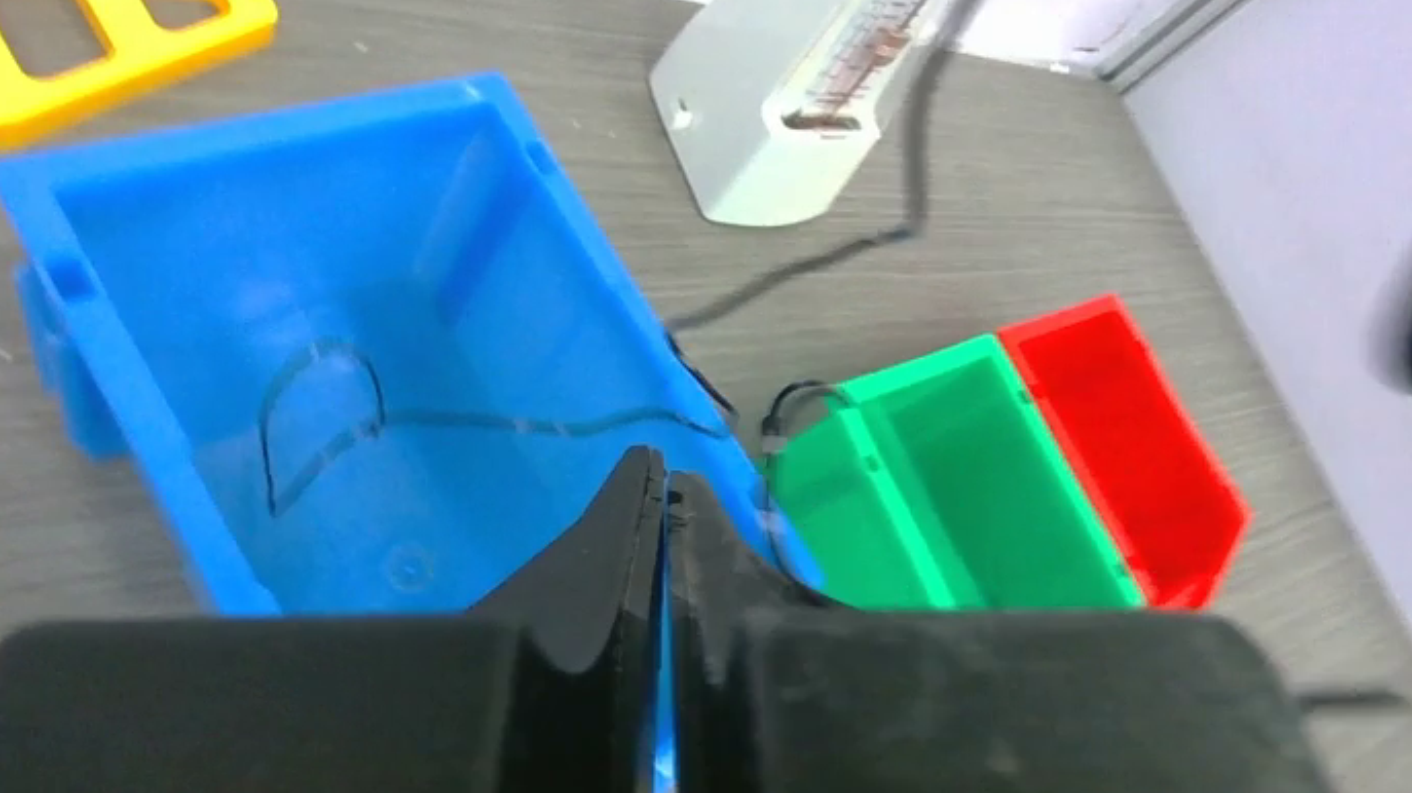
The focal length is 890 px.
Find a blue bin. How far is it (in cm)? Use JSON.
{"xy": [331, 303], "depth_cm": 35.3}
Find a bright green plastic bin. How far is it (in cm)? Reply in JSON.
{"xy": [925, 487], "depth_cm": 46.9}
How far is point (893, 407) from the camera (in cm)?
45.6
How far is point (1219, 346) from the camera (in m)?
0.692
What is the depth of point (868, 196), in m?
0.559
